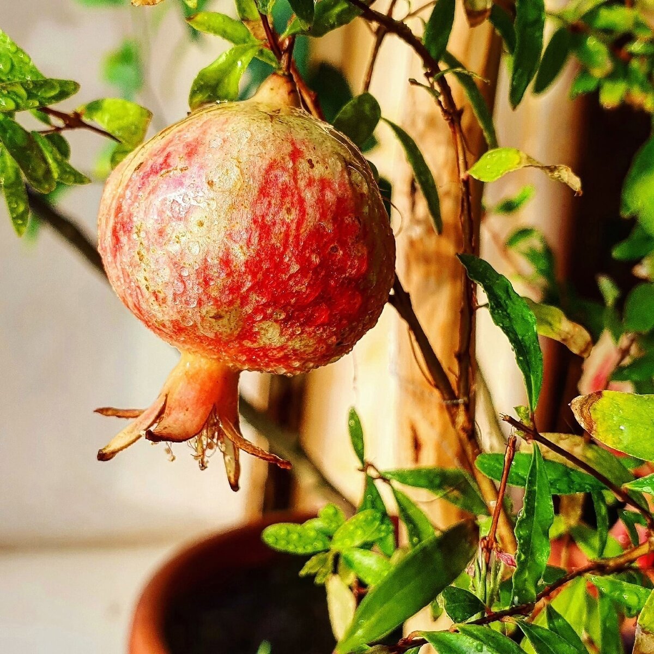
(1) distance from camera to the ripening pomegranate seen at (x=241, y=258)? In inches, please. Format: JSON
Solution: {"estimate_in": 7.3}
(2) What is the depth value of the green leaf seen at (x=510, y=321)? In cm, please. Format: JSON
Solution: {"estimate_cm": 20.4}
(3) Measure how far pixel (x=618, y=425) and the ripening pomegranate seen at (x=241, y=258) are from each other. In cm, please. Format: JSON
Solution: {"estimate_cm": 8.5}
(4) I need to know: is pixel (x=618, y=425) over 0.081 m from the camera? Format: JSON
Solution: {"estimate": true}
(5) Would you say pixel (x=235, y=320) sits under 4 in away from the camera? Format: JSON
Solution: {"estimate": false}
